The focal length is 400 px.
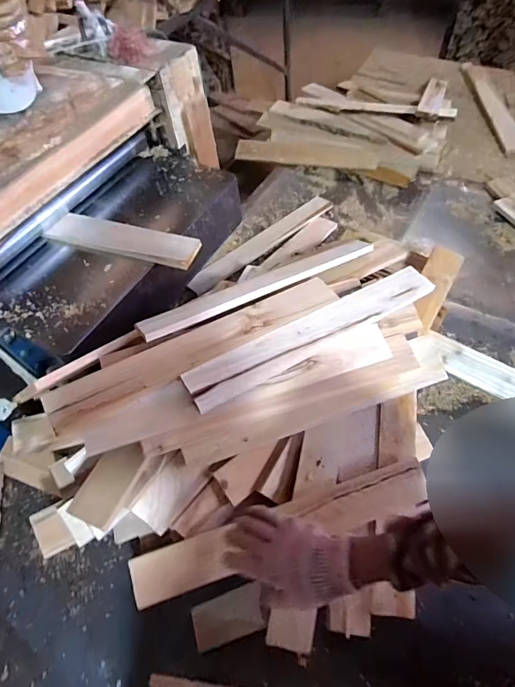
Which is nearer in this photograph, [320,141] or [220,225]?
[220,225]

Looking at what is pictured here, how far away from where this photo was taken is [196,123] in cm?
91.0

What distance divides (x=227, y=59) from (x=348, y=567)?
8.166ft

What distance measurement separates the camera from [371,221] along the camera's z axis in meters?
1.124

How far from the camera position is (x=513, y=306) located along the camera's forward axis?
0.941 m

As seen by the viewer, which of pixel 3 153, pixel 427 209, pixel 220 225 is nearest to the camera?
pixel 3 153

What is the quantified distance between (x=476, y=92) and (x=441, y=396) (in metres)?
1.139

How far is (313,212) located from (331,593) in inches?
38.20

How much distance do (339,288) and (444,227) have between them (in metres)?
0.554

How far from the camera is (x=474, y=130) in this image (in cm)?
126.1

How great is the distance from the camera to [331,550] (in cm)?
49.6

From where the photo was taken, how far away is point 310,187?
1.230 metres

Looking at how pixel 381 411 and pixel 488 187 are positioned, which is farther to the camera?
pixel 488 187

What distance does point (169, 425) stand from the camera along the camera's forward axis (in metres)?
0.572

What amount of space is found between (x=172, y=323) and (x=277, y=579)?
1.347 ft

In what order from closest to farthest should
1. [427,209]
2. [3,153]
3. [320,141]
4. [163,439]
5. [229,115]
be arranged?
[163,439], [3,153], [427,209], [320,141], [229,115]

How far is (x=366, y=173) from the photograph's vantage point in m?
1.233

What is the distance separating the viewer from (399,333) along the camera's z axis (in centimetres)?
71.4

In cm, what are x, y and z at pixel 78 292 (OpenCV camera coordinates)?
(-32.4, -9.2, 71.7)

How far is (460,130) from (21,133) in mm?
1259

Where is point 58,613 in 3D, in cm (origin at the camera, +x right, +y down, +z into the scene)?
(-33.8, 45.7, 67.1)

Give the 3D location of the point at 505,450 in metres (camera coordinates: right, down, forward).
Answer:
(0.477, 0.204, 0.759)
